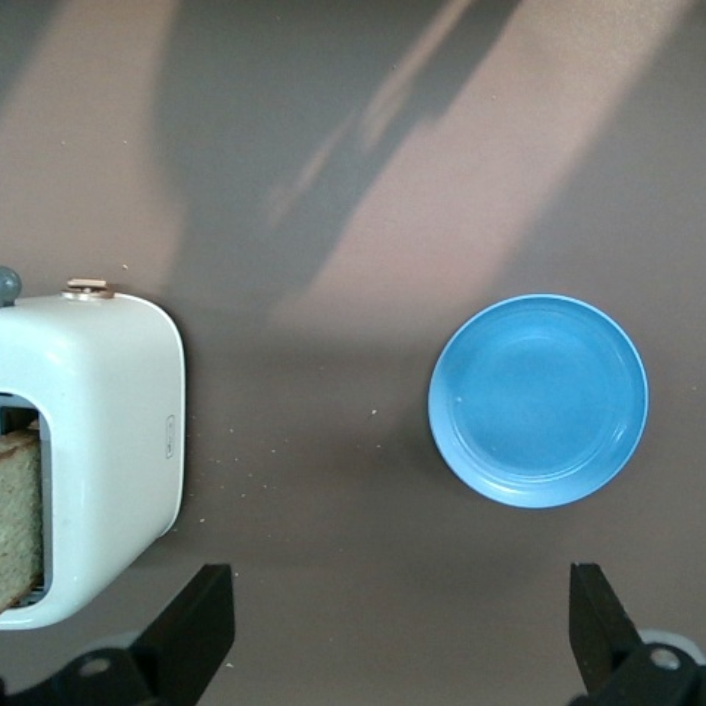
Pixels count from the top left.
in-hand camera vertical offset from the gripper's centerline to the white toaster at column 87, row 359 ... 43 millimetres up
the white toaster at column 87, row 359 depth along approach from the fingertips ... 216 millimetres
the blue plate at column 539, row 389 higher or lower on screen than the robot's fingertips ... higher
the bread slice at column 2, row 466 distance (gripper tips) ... 319 millimetres
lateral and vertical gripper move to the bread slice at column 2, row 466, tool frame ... 260 millimetres to the left, 20 millimetres down
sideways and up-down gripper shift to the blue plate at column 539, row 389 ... 102 millimetres to the right, 2 millimetres up
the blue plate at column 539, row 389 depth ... 532 millimetres
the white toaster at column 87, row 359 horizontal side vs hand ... left
